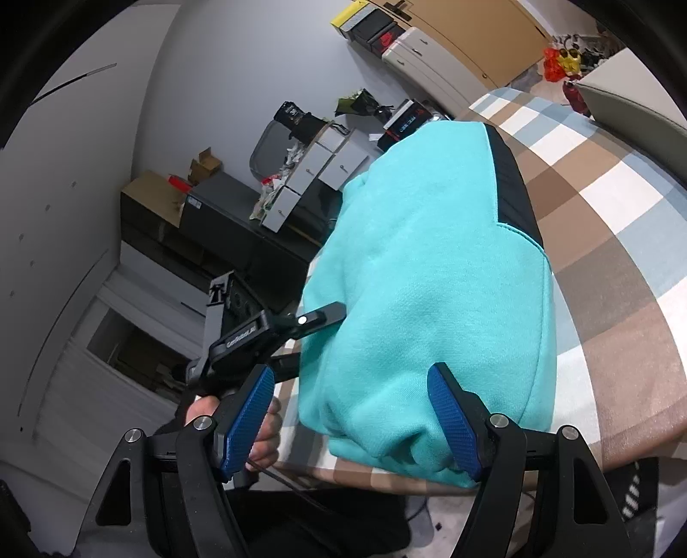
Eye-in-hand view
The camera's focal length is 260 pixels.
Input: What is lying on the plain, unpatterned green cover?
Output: The cover is not plain green but checked in brown, white and blue-grey, and a folded garment lies on it.
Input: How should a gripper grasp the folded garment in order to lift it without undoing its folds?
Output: Grip all layers together, gently but firmly
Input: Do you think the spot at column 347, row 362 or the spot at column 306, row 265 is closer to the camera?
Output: the spot at column 347, row 362
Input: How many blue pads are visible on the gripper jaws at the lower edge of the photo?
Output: Two blue pads
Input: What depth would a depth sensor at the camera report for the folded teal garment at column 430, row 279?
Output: 12.8 cm
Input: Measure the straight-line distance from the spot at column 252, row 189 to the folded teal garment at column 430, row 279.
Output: 254.3 cm
